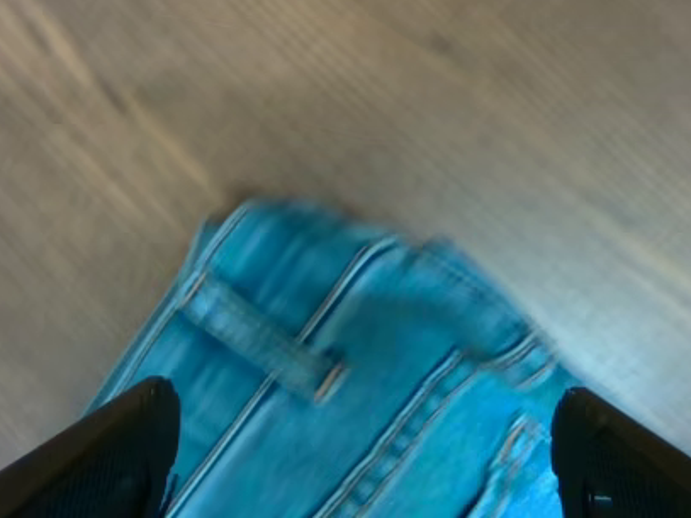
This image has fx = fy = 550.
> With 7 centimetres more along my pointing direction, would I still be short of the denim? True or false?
True
